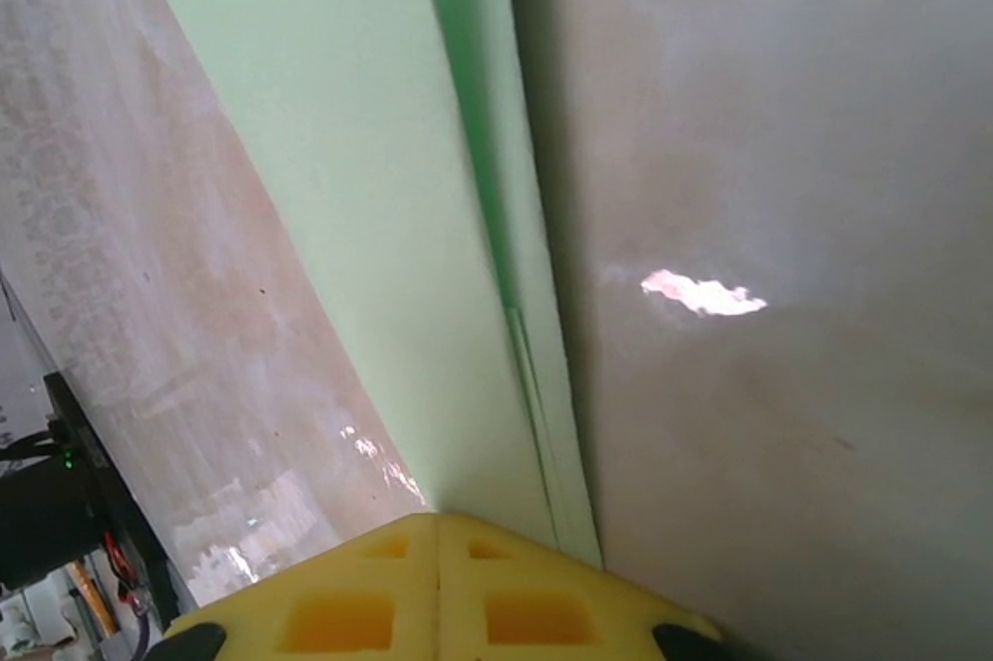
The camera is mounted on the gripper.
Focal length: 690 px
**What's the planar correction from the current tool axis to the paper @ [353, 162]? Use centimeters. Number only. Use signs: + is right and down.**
-1, -5

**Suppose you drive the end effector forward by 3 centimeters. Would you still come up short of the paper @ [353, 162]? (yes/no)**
no

